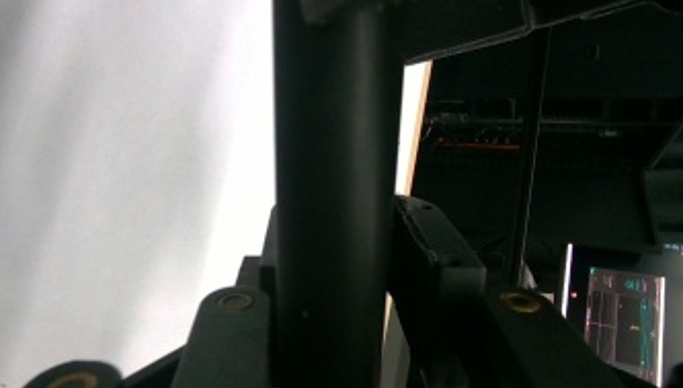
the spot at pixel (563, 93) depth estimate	1476 millimetres
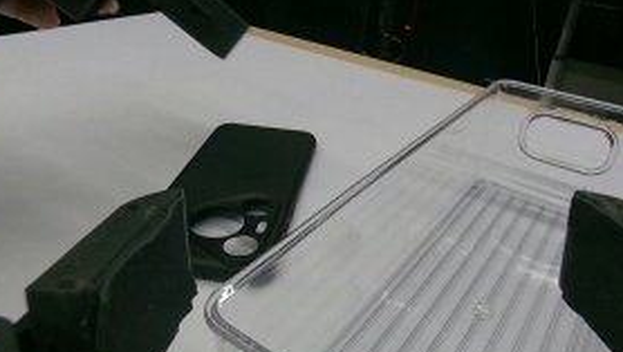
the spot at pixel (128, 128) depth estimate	386 millimetres
